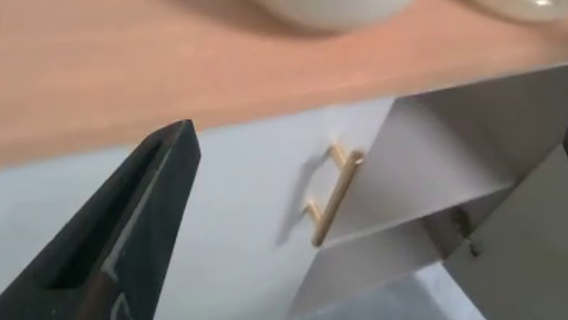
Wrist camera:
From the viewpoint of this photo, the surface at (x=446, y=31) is 344 mm away.
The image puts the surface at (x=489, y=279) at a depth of 873 mm.
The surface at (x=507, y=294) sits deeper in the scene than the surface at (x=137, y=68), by 564 mm.
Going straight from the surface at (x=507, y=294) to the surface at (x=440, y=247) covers 165 mm.
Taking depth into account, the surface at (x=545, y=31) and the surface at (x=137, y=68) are 305 mm apart.
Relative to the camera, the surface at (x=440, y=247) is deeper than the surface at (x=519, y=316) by 141 mm.
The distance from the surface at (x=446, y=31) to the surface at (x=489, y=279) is 666 mm.
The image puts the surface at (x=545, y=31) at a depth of 372 mm.
